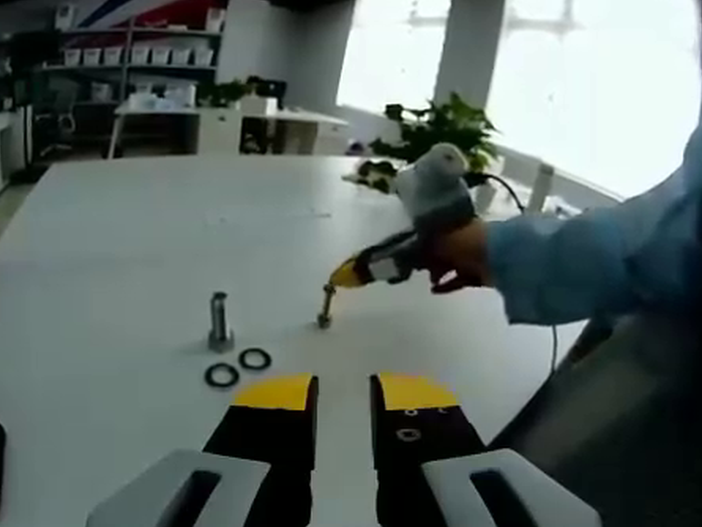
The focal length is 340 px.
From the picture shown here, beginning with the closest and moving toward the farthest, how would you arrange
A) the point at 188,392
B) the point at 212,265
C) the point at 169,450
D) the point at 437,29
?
the point at 169,450
the point at 188,392
the point at 212,265
the point at 437,29

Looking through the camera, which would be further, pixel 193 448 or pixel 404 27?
pixel 404 27

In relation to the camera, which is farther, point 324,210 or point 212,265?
point 324,210

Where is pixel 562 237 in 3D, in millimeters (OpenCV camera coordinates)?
(186, -18, 253)

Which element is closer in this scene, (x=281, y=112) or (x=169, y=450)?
(x=169, y=450)

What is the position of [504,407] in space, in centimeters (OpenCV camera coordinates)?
(17.9, 17.4, 34.1)

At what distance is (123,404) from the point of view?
0.799ft

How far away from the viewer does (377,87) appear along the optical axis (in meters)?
3.63

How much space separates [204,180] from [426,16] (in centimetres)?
334.6

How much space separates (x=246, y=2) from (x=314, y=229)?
19.037 feet

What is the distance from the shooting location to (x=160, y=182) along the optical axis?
0.76m

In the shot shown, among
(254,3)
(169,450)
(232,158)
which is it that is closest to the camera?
(169,450)

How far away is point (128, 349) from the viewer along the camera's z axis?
0.991 ft

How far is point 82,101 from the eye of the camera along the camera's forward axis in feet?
11.11

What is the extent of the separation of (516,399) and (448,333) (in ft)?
0.46

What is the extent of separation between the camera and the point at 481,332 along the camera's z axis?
473mm

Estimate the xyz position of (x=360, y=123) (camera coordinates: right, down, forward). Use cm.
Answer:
(12.7, -172.0, 390.5)

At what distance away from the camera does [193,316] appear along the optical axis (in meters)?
0.38

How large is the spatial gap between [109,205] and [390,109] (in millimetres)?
867

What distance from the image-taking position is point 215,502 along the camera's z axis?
0.05m

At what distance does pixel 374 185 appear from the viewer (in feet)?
3.18

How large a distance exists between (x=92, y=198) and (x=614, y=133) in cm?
267.7

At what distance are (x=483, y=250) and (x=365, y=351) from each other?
185 millimetres
